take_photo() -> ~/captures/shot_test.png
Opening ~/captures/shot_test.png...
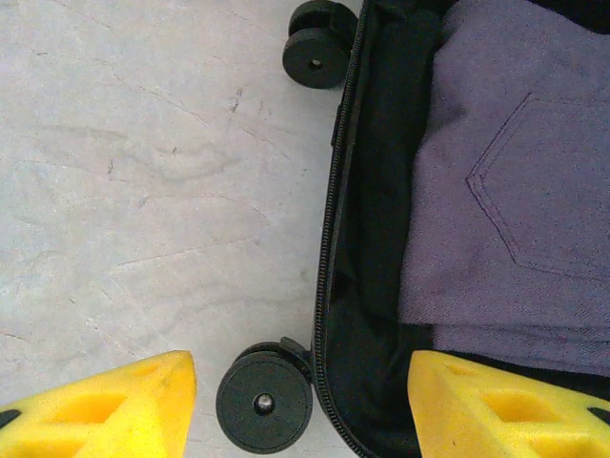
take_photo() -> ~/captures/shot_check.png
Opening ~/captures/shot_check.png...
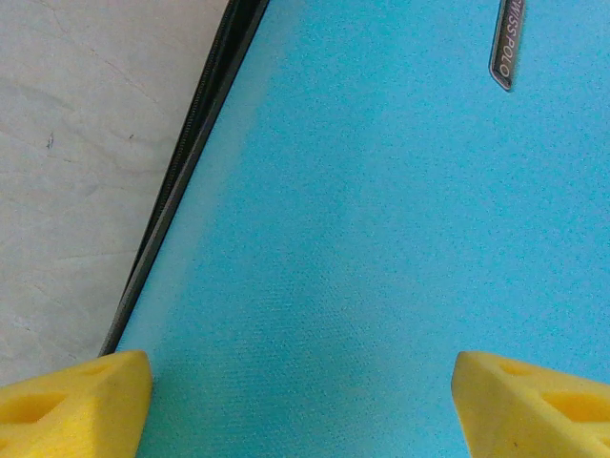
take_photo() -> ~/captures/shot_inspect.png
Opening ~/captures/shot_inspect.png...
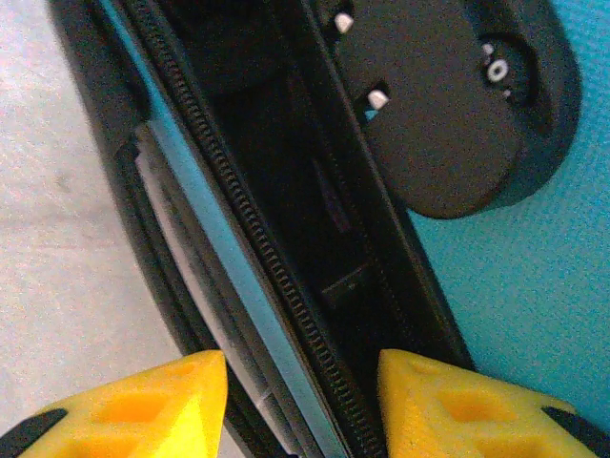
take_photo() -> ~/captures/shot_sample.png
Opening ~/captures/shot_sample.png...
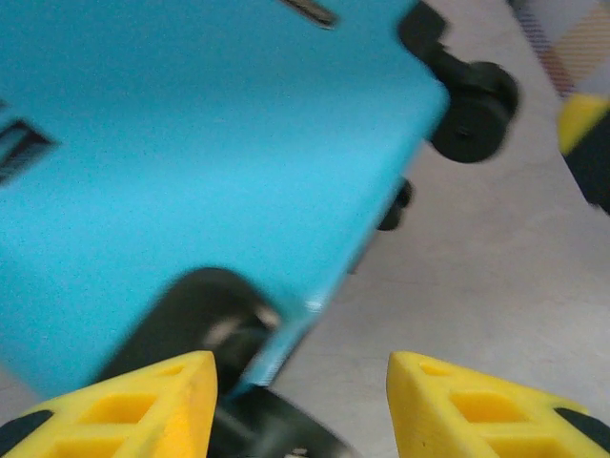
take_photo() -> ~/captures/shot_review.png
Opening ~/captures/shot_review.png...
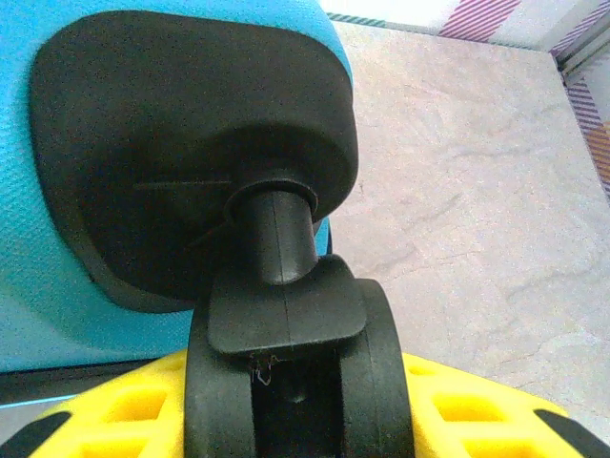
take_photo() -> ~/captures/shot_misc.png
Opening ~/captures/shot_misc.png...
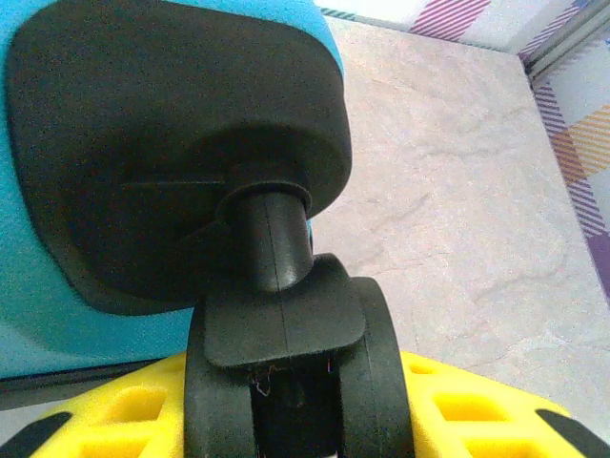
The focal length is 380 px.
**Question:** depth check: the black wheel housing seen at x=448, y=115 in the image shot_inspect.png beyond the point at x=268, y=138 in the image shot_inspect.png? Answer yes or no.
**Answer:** no

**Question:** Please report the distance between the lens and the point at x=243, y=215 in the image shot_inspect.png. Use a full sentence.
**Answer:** By my estimate, the point at x=243, y=215 in the image shot_inspect.png is 86 mm from the camera.

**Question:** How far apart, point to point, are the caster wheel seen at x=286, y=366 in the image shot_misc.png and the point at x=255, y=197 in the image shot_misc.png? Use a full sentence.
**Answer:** The vector from the caster wheel seen at x=286, y=366 in the image shot_misc.png to the point at x=255, y=197 in the image shot_misc.png has a length of 32 mm.

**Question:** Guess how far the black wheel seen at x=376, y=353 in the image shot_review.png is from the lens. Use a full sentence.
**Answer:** The depth at the black wheel seen at x=376, y=353 in the image shot_review.png is 68 mm.

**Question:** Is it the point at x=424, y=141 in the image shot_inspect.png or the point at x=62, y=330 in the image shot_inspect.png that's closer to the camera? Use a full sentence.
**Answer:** The nearer to the camera, of the point at x=424, y=141 in the image shot_inspect.png and the point at x=62, y=330 in the image shot_inspect.png, is the point at x=424, y=141 in the image shot_inspect.png.

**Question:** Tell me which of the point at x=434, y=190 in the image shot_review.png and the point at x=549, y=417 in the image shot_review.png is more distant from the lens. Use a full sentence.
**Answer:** Out of the point at x=434, y=190 in the image shot_review.png and the point at x=549, y=417 in the image shot_review.png, the one further from the camera is the point at x=434, y=190 in the image shot_review.png.

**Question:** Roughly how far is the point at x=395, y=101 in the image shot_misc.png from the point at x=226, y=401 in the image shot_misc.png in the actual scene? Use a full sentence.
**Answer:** A string stretched from the point at x=395, y=101 in the image shot_misc.png to the point at x=226, y=401 in the image shot_misc.png would measure 457 mm.

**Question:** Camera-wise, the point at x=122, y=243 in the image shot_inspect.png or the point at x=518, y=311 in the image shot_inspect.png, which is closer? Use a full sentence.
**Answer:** For the point at x=122, y=243 in the image shot_inspect.png versus the point at x=518, y=311 in the image shot_inspect.png, closer to the camera is the point at x=518, y=311 in the image shot_inspect.png.

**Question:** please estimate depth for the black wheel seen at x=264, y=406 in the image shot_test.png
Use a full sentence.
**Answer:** From the lens, the black wheel seen at x=264, y=406 in the image shot_test.png is about 219 mm away.

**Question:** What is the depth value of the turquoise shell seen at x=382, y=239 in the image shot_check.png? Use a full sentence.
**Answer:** Looking through the camera, the turquoise shell seen at x=382, y=239 in the image shot_check.png is about 121 mm away.

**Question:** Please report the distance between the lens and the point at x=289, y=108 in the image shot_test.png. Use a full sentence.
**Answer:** Relative to the camera, the point at x=289, y=108 in the image shot_test.png sits at a depth of 327 mm.

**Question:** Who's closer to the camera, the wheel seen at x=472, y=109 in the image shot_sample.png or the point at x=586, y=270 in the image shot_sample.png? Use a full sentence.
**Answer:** The nearer to the camera, of the wheel seen at x=472, y=109 in the image shot_sample.png and the point at x=586, y=270 in the image shot_sample.png, is the wheel seen at x=472, y=109 in the image shot_sample.png.

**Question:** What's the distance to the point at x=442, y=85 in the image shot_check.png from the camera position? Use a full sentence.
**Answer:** Seen from the camera, the point at x=442, y=85 in the image shot_check.png lies at a depth of 140 mm.

